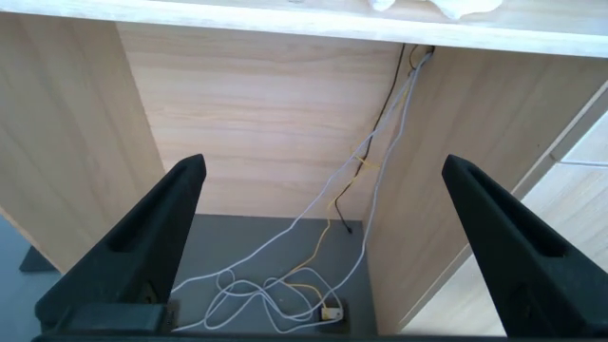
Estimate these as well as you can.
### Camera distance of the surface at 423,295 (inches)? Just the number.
29.7

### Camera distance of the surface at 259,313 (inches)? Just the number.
41.9

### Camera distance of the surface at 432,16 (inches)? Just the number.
10.9

